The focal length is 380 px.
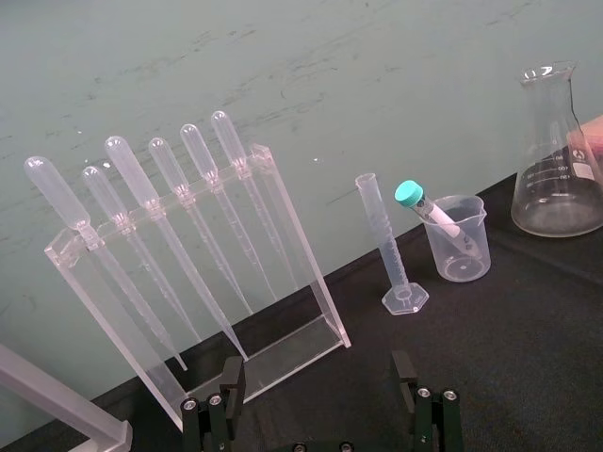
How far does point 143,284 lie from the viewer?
0.598 metres

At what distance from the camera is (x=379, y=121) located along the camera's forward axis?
0.641 m

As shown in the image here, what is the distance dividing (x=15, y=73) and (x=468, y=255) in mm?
575

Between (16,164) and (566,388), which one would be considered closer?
(566,388)

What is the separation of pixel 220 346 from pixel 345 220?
355 mm

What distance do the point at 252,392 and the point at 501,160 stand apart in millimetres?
681

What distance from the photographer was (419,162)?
2.266 feet

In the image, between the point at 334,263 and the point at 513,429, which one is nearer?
the point at 513,429

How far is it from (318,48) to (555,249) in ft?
1.432

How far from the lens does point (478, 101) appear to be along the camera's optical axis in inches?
27.17

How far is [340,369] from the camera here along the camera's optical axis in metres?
0.296

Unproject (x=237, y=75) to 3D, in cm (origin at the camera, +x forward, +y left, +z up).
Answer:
(55.1, 9.9, 22.3)

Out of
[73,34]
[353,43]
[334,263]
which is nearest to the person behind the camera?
[73,34]

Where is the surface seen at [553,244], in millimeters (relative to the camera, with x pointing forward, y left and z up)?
(316, -212, -16)

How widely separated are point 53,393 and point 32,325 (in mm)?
368

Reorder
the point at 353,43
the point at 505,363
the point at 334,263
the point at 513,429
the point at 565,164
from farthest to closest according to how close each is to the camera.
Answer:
the point at 334,263 → the point at 353,43 → the point at 565,164 → the point at 505,363 → the point at 513,429

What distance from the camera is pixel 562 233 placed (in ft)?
1.032

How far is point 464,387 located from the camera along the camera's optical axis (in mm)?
239

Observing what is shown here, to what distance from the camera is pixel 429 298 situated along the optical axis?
32.3cm

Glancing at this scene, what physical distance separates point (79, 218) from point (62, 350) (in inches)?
18.46

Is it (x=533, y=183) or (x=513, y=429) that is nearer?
(x=513, y=429)

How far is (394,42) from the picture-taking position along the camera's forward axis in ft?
1.987

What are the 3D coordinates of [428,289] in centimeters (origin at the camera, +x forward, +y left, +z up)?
(33.4, -11.0, -5.7)
